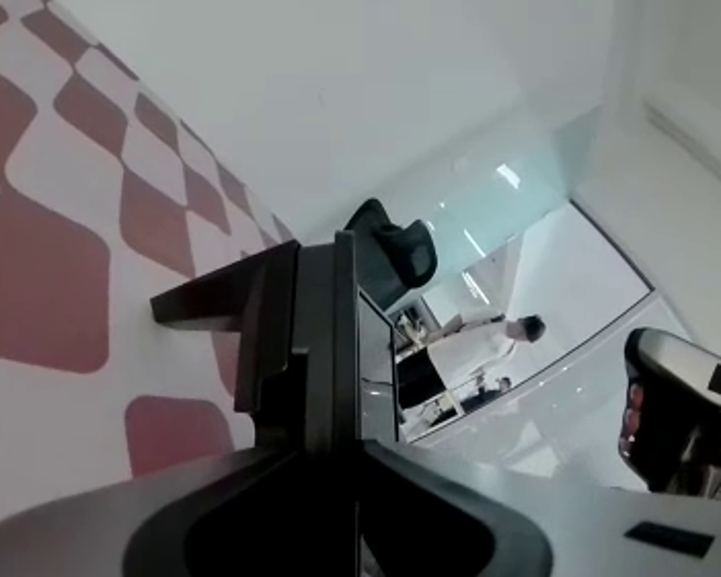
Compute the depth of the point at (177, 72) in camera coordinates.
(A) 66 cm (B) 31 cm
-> (A) 66 cm
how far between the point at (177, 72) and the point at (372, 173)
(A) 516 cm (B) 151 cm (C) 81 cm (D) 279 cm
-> (C) 81 cm
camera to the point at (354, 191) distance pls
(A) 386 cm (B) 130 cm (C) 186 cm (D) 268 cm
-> (B) 130 cm
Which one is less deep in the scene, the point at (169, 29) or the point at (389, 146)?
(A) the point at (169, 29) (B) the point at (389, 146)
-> (A) the point at (169, 29)
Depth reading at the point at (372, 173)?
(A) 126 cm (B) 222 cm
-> (A) 126 cm
